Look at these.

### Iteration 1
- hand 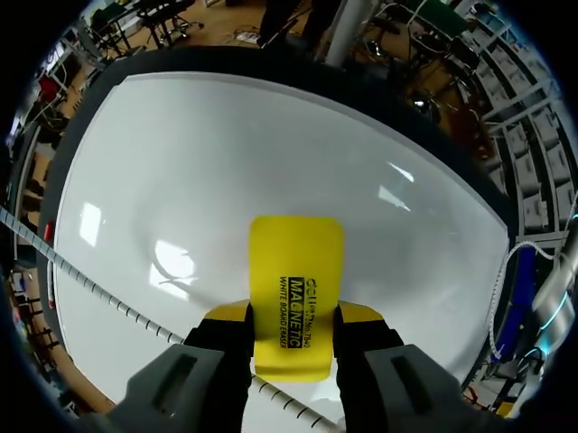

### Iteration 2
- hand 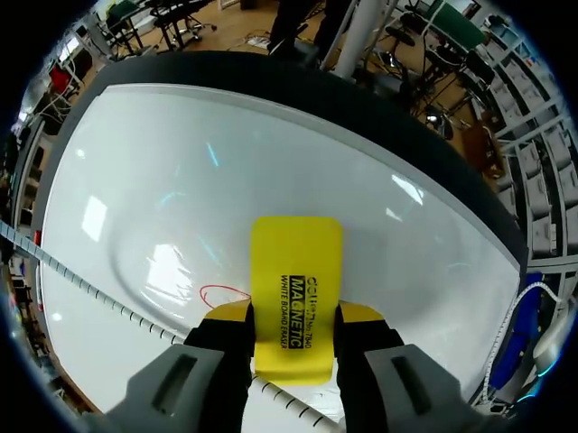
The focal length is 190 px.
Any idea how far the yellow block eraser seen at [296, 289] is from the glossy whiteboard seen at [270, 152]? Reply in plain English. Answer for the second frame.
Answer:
distance from the yellow block eraser seen at [296, 289] to the glossy whiteboard seen at [270, 152] is roughly 3.9 inches
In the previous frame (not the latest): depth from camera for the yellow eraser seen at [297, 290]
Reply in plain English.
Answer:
The yellow eraser seen at [297, 290] appears at a camera distance of 3.5 inches.
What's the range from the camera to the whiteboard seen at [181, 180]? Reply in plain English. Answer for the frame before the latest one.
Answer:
Along the camera's viewing axis, the whiteboard seen at [181, 180] is 6.2 inches out.
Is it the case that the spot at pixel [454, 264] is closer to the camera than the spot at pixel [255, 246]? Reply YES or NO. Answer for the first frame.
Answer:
NO
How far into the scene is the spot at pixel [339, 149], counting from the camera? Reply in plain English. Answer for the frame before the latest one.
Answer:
The camera depth at the spot at pixel [339, 149] is 7.1 inches.
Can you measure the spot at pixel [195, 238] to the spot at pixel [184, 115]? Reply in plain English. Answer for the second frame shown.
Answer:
Measured point to point, the spot at pixel [195, 238] and the spot at pixel [184, 115] are 4.6 inches apart.
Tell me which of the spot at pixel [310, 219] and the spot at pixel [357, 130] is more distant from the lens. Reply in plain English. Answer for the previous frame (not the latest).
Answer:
Out of the spot at pixel [310, 219] and the spot at pixel [357, 130], the one further from the camera is the spot at pixel [357, 130].
